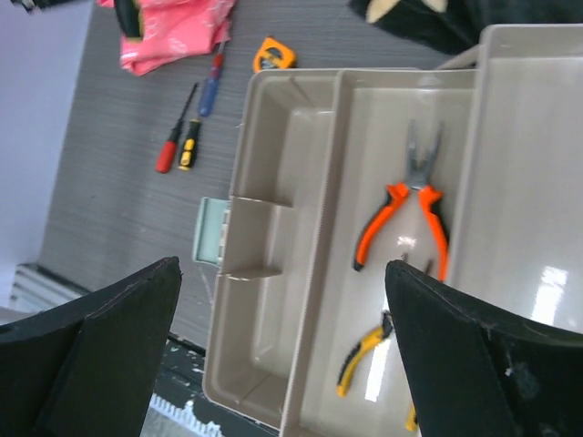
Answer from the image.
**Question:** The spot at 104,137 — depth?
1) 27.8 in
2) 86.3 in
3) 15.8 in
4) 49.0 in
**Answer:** 1) 27.8 in

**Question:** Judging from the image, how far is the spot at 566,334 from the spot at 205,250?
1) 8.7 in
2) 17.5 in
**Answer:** 2) 17.5 in

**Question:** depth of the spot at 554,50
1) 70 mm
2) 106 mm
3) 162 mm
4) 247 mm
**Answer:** 4) 247 mm

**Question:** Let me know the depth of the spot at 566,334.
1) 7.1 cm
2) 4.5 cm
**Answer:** 1) 7.1 cm

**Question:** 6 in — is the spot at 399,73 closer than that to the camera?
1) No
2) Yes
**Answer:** 1) No

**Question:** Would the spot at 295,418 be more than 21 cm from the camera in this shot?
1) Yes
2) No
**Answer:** 1) Yes

